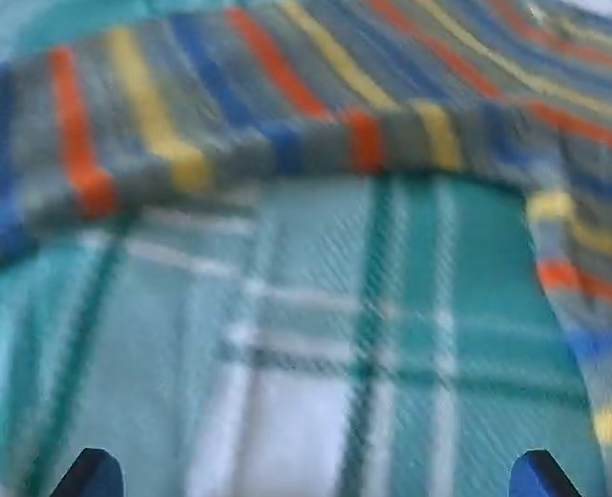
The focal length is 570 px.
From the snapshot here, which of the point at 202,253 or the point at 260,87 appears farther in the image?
the point at 260,87

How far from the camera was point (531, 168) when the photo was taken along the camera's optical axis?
19.1cm

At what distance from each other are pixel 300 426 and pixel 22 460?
6.7cm

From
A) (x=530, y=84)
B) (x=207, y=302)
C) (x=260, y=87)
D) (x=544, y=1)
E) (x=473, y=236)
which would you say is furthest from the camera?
(x=544, y=1)

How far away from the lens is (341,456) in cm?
12.6

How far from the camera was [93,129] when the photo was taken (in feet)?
0.588

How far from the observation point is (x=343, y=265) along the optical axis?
0.162m

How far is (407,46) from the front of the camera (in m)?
0.235

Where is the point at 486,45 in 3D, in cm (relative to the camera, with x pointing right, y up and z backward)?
(8.6, 9.9, -25.4)

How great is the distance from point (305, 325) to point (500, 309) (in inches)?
2.27

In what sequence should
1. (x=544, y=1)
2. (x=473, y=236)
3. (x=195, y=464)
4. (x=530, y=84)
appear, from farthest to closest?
(x=544, y=1) → (x=530, y=84) → (x=473, y=236) → (x=195, y=464)

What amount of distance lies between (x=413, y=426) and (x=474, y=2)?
0.240 m

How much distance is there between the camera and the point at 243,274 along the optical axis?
15.5cm

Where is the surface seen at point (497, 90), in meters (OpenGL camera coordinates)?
(0.078, 0.066, -0.219)

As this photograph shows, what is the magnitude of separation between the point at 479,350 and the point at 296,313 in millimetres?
51

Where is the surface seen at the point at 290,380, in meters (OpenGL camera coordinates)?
(-0.004, -0.032, -0.138)

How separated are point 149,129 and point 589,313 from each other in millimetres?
150

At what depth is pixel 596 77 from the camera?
254mm

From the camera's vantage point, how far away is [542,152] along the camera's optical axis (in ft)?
0.639

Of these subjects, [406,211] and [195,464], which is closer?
[195,464]

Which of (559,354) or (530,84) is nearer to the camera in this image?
(559,354)

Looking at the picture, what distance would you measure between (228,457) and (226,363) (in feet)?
0.080

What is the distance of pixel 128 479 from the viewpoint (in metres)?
0.117
